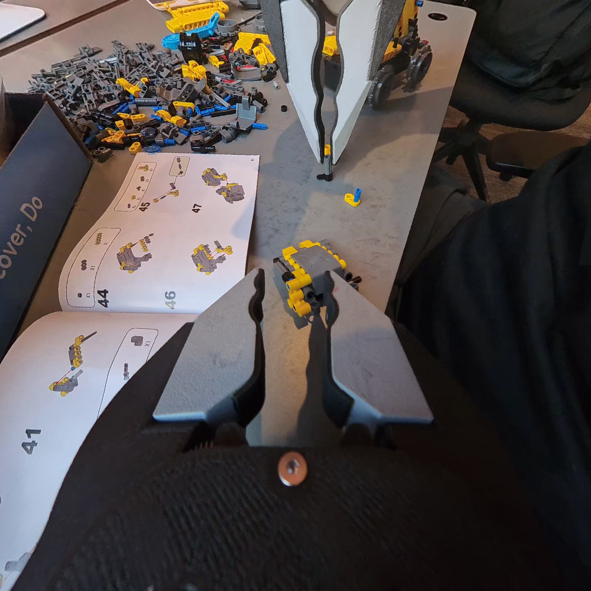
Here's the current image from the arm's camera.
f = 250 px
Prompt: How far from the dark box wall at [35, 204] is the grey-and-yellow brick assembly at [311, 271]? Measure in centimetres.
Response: ~21.0 centimetres

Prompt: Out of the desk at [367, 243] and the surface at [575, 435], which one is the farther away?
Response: The desk at [367, 243] is deeper.

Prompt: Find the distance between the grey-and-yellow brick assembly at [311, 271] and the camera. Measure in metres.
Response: 0.170 metres from the camera.

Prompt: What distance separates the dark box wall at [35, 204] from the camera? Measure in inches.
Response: 7.2 inches.

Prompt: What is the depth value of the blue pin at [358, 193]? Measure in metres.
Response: It's roughly 0.220 metres from the lens.

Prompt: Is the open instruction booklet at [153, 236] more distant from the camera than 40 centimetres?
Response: No

